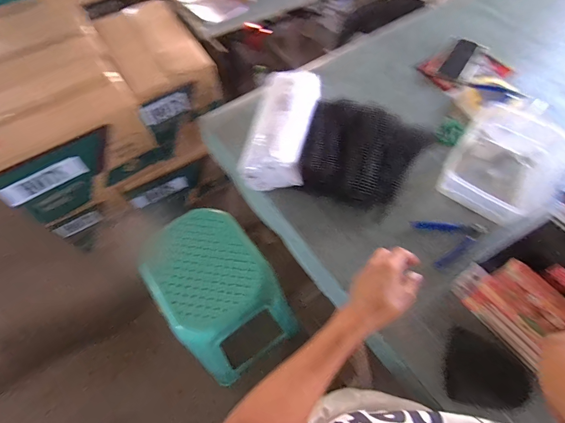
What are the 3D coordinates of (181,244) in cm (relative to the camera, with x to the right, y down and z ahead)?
(-26.9, 8.8, 83.5)

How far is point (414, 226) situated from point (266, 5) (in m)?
1.163

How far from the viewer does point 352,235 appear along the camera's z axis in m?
0.588

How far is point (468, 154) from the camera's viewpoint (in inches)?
26.49

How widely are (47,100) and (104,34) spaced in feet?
1.181

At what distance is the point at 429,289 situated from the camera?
21.18 inches

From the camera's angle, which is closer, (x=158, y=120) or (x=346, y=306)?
(x=346, y=306)

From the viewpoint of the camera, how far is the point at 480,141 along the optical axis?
70.1 cm

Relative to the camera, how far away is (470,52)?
2.713 ft

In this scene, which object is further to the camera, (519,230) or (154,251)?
(154,251)

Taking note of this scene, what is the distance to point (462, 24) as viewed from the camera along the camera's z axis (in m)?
1.008

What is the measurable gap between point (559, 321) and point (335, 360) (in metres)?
0.304

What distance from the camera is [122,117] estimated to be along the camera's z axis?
96.2 centimetres

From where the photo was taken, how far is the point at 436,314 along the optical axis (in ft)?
1.707

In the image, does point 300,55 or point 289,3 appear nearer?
point 289,3

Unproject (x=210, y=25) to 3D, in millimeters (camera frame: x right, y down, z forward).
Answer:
(-252, -646, 1104)

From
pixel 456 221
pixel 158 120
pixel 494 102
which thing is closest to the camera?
pixel 456 221

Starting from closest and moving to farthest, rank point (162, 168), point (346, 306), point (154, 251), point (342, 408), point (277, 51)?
point (346, 306), point (342, 408), point (154, 251), point (162, 168), point (277, 51)

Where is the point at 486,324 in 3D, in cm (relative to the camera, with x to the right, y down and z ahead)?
(31.6, 17.5, 50.2)

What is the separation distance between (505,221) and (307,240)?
1.127 feet

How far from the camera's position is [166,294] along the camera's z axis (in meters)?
0.779

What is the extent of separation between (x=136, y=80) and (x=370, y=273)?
0.936 meters

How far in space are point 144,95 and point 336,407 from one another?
951 millimetres
